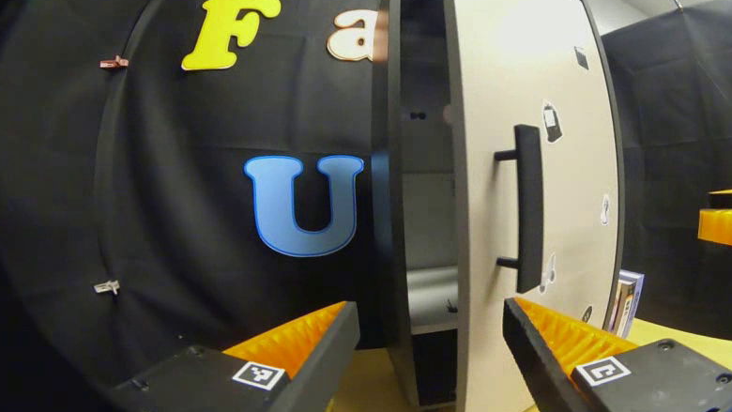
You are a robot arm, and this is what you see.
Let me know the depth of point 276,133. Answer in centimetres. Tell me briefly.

Somewhere near 79 cm.

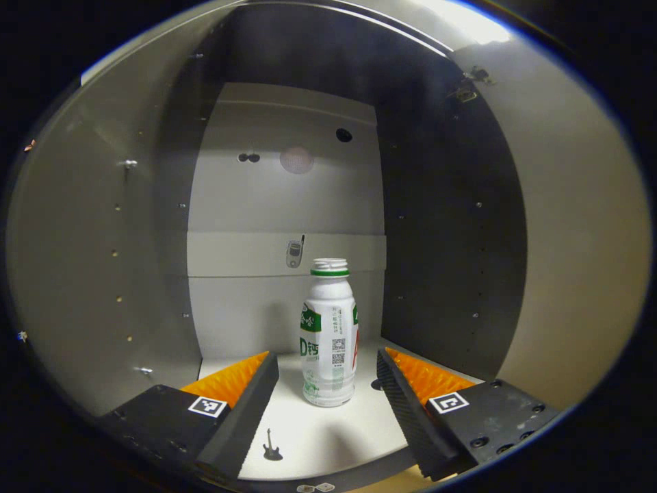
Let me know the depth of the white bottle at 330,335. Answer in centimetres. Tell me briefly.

Somewhere near 20 cm.

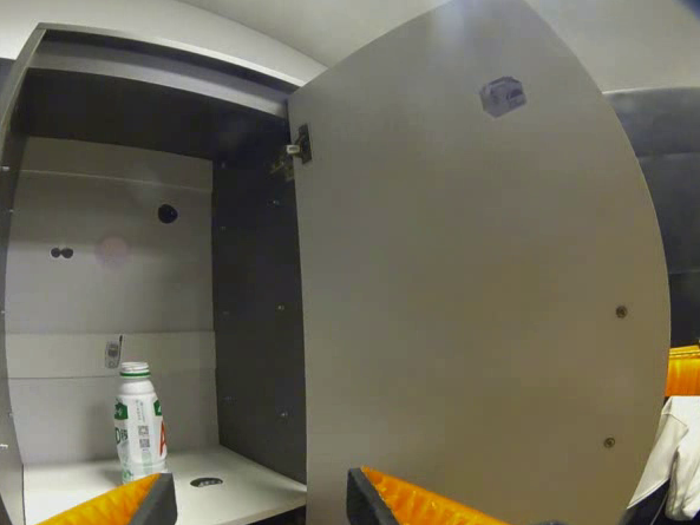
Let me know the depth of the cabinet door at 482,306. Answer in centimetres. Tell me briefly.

Somewhere near 29 cm.

